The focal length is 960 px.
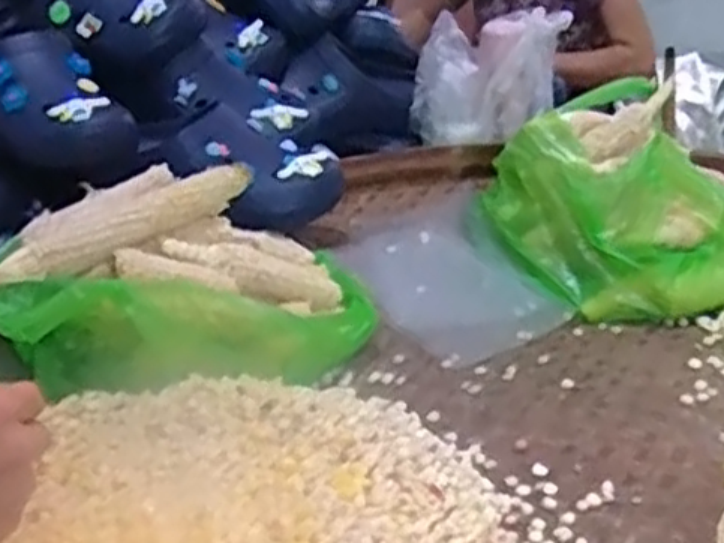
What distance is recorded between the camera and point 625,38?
167.7 centimetres

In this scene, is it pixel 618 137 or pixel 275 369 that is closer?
pixel 275 369

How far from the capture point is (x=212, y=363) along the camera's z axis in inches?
31.42

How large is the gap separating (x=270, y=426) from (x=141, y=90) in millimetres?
501

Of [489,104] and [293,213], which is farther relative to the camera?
[489,104]

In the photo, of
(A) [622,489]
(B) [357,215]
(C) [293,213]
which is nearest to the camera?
(A) [622,489]

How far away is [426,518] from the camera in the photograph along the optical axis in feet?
1.975

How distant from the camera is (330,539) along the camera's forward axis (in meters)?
0.575

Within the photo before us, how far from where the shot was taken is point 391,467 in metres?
0.642

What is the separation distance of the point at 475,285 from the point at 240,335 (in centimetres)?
30.9

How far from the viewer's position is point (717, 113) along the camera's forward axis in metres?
2.460

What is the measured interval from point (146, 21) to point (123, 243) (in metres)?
0.361

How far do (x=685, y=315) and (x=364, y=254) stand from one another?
33.7 centimetres

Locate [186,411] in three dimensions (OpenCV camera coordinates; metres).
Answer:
(-0.131, 0.105, 0.715)

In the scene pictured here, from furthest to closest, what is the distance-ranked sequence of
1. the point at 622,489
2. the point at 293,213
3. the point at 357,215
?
1. the point at 357,215
2. the point at 293,213
3. the point at 622,489

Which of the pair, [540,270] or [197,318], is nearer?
[197,318]

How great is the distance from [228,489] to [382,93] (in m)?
0.742

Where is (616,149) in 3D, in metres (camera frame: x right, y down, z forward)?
(0.284, -0.136, 1.059)

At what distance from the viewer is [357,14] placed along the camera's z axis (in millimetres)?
1316

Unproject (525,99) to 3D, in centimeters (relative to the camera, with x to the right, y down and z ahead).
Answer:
(21.1, -22.1, 122.9)

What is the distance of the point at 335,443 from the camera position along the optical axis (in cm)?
66.8

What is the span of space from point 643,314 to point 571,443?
25.1cm

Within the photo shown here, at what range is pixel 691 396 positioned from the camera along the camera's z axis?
30.19 inches
